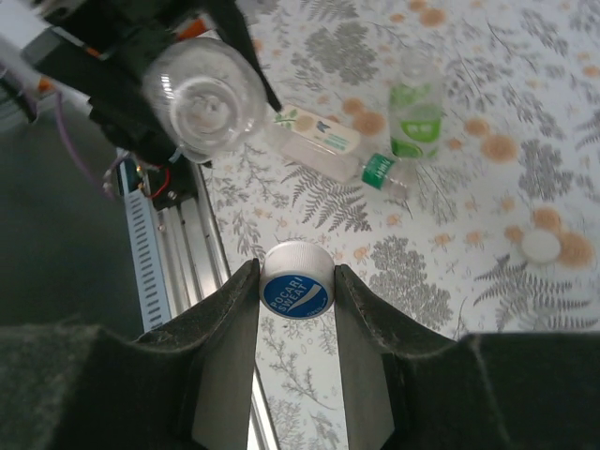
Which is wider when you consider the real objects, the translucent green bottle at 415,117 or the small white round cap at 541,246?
the translucent green bottle
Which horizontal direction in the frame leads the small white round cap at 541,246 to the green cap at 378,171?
left
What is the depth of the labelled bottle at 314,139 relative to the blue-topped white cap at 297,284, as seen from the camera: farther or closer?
farther
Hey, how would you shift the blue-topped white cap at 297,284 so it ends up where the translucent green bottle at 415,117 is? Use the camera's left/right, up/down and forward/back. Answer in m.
0.124 m to the right; 0.136 m up; 0.258 m forward
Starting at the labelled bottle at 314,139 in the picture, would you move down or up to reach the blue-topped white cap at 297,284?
down
